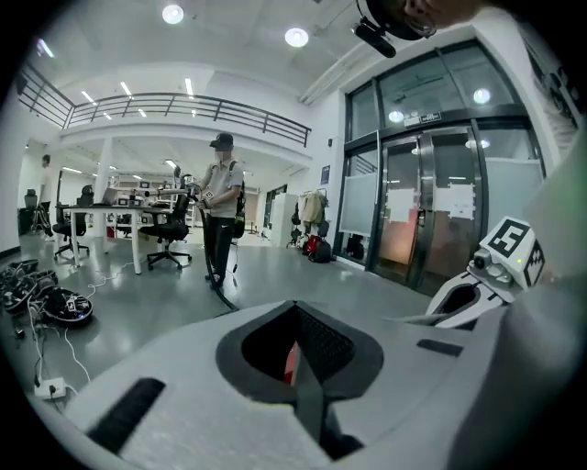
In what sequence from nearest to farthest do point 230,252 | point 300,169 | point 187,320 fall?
point 187,320 → point 230,252 → point 300,169

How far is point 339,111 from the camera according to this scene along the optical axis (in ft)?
9.129

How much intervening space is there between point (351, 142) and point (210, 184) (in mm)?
3134

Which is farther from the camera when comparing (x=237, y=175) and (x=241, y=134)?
(x=241, y=134)

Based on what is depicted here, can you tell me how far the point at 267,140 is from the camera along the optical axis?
3.050 meters

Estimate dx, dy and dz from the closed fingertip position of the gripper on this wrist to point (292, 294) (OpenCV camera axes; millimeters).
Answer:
(-21, 608, 1330)

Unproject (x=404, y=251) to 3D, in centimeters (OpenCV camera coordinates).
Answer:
(179.5, 29.2, 187.7)

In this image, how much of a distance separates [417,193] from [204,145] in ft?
15.034

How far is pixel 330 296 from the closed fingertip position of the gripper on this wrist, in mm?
1556

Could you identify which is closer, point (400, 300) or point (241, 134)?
point (400, 300)

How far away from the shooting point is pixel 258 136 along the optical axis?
2930 mm

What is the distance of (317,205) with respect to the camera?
9.395ft

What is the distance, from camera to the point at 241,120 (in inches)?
115.06

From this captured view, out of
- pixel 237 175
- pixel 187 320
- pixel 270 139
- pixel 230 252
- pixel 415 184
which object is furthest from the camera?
pixel 270 139

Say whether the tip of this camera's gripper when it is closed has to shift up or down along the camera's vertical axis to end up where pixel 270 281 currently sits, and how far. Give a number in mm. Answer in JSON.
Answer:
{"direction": "down", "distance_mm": 544}

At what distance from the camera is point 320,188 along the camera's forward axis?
10.613 feet

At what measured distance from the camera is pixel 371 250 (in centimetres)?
237.1

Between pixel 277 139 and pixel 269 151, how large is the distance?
0.380 m

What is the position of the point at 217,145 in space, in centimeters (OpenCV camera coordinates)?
(-70.6, -83.0, 106.7)

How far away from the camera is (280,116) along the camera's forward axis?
3.296 meters

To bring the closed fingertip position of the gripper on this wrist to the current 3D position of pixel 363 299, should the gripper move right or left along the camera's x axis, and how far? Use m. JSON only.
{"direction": "right", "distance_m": 0.811}

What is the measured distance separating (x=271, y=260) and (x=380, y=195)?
2397mm

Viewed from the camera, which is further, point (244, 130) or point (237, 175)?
point (244, 130)

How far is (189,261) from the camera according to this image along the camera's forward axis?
1.812 meters

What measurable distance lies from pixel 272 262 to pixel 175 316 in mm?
1746

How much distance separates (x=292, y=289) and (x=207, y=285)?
94.0 centimetres

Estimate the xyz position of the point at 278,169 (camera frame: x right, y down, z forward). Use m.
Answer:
(-0.521, -2.262, 4.543)
